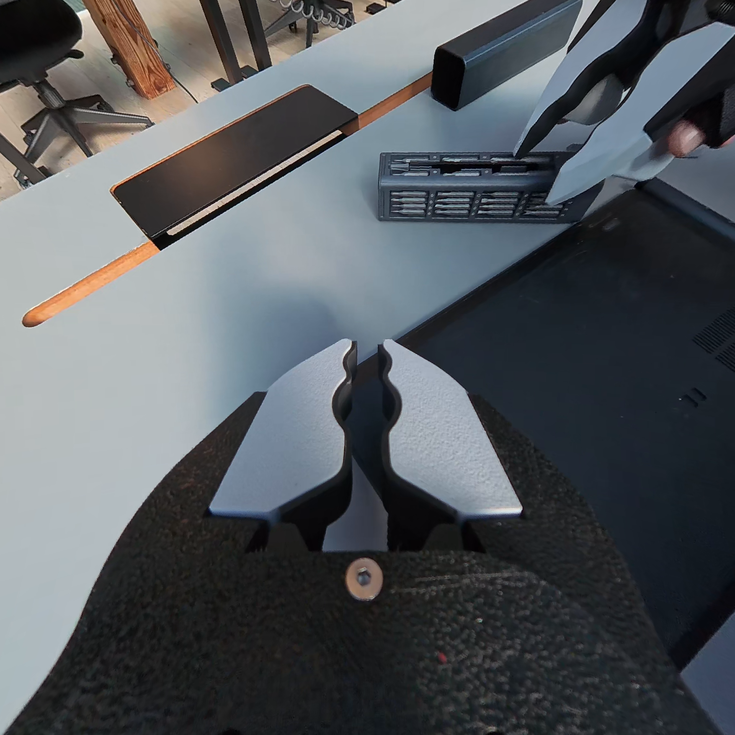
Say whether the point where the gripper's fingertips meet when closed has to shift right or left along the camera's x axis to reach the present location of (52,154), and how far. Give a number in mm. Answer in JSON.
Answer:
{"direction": "left", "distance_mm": 1633}

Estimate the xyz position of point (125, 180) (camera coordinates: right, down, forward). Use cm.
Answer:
(-24.8, -19.1, 31.6)

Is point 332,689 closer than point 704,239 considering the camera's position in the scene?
Yes

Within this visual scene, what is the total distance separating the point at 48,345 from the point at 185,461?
0.880ft

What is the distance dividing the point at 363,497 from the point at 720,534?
0.186m

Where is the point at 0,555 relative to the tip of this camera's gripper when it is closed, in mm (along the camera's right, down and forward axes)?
(-217, 122, 40)

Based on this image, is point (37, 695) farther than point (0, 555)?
No

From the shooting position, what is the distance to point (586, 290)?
0.728 feet

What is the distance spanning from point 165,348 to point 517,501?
255 mm

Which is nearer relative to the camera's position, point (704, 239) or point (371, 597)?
point (371, 597)

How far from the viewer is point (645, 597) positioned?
0.493 ft

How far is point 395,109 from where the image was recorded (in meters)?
0.340

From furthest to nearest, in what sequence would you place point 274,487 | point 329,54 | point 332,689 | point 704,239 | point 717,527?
point 329,54
point 704,239
point 717,527
point 274,487
point 332,689

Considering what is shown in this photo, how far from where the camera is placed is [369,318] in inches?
9.33

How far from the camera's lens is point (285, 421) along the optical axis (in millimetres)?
84

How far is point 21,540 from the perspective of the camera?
18.6cm

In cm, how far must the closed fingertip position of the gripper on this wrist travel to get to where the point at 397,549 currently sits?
11.6

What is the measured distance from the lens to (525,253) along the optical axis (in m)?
0.254

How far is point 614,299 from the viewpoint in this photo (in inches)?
8.56

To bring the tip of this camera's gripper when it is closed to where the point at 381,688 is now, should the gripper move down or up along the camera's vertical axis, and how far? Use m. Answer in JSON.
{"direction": "down", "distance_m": 0.050}

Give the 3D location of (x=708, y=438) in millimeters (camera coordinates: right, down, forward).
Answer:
(196, 41, 177)

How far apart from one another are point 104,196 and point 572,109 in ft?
1.353

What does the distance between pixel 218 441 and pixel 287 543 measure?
0.034 m

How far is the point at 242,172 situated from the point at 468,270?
24.7 cm

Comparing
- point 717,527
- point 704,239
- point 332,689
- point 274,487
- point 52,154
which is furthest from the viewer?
point 52,154

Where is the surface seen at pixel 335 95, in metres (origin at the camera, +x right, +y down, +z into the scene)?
(-0.037, -0.315, 0.357)

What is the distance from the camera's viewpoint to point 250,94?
36.9 centimetres
